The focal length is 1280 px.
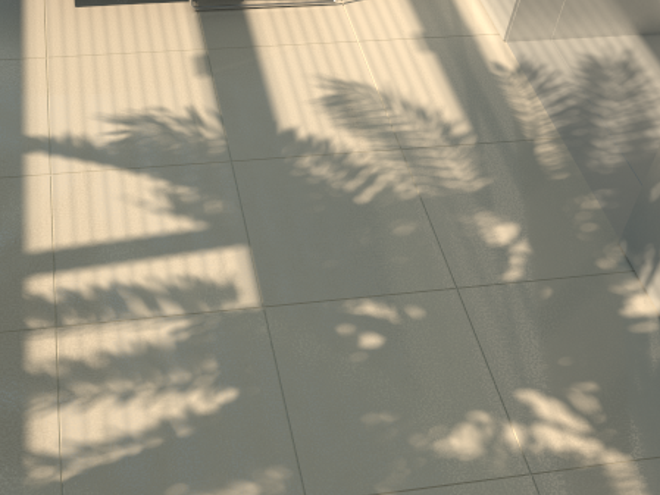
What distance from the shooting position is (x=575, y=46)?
730 centimetres

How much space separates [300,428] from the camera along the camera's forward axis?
4.75 meters

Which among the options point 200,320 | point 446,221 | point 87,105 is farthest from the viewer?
point 87,105

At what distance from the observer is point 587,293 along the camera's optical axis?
544cm

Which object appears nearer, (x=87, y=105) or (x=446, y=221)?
(x=446, y=221)

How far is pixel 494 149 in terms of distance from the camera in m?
6.39

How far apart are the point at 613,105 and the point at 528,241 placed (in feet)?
4.53

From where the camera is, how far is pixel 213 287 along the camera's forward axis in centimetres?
546

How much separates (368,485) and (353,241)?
150 centimetres

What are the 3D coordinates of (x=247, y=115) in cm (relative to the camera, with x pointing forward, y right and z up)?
(662, -40, 64)

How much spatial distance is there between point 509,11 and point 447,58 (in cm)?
46

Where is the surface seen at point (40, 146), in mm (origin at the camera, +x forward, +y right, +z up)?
(6350, -1349, 456)

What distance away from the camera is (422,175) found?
6186 millimetres

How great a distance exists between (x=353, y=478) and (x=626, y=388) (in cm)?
119

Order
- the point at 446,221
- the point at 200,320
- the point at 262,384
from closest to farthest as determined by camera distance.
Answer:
the point at 262,384, the point at 200,320, the point at 446,221

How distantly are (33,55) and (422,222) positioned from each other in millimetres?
2456

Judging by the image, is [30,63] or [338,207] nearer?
[338,207]

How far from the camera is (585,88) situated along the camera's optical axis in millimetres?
6903

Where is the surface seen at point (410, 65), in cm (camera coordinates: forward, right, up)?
(708, 44, 96)

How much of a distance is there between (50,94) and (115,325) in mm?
1914

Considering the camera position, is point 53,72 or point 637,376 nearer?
point 637,376

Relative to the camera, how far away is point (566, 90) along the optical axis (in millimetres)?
6884

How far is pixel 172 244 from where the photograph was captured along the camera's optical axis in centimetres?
571
